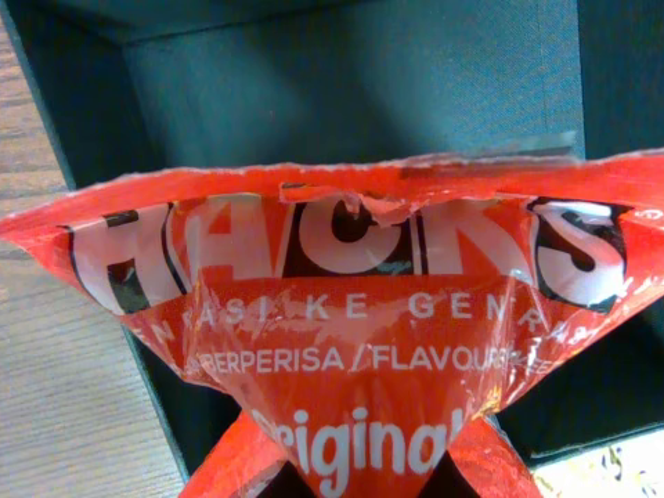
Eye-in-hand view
Of the spot at pixel x=109, y=430 and the spot at pixel x=381, y=44, is the latter farther from the camera? (Y/N) N.
please estimate depth for the spot at pixel x=544, y=332
No need to be exact. 3in.
How much distance separates the camera from the spot at pixel x=256, y=234? No need to be exact. 3in.
Is the spot at pixel x=531, y=329 further back in the scene than the spot at pixel x=523, y=98? (Y/N) N.
From this vantage point, how far off is the spot at pixel x=18, y=174? No need to be exact. 8in.
